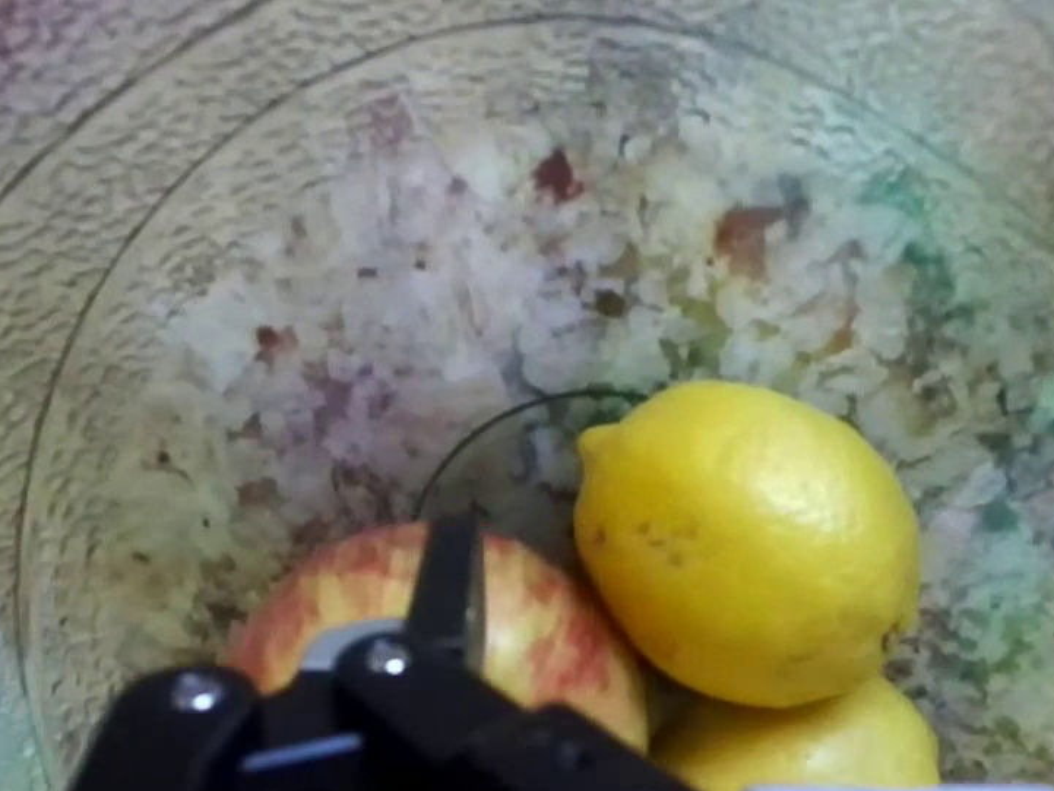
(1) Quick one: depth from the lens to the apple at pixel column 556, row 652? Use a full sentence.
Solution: In camera coordinates, the apple at pixel column 556, row 652 has a depth of 0.182 m.
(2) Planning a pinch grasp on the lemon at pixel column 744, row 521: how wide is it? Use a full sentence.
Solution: The true width of the lemon at pixel column 744, row 521 is 0.059 m.
